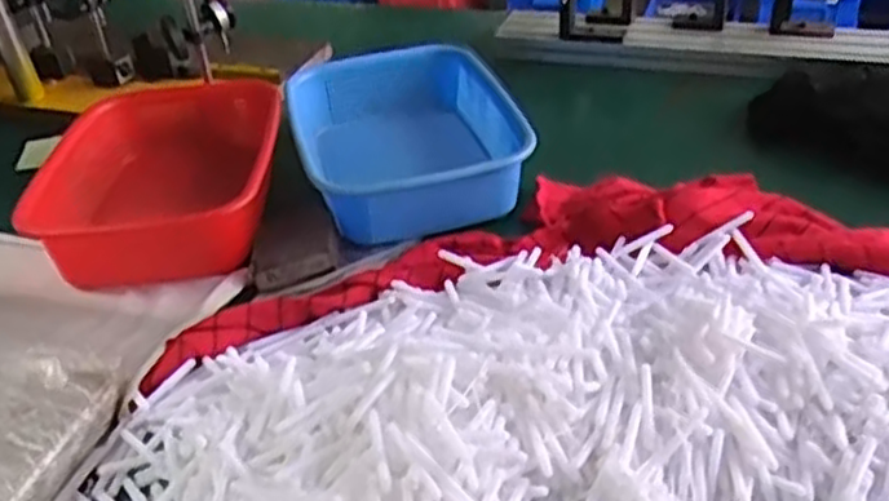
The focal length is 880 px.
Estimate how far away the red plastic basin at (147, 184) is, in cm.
85.9
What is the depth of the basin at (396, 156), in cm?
89.8
